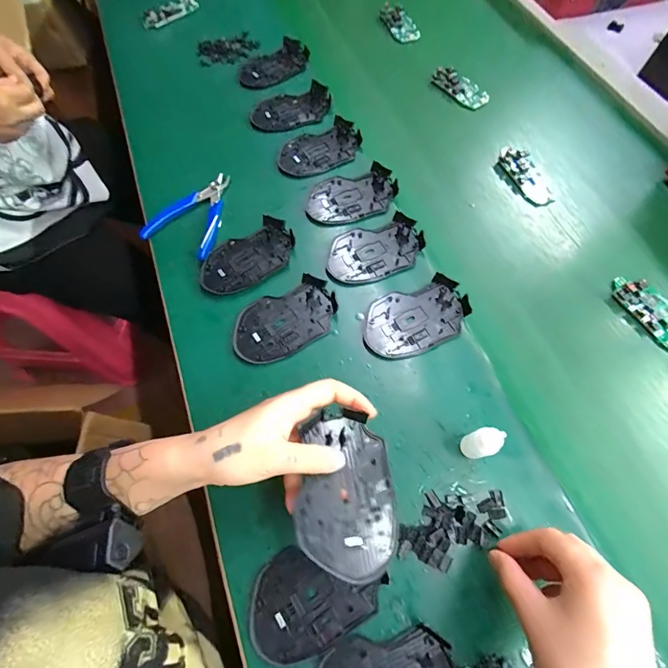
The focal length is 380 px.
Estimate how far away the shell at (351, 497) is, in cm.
28.7
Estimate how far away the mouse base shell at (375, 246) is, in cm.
43.9
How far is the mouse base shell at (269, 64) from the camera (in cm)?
58.7
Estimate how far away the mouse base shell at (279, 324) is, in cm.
40.6
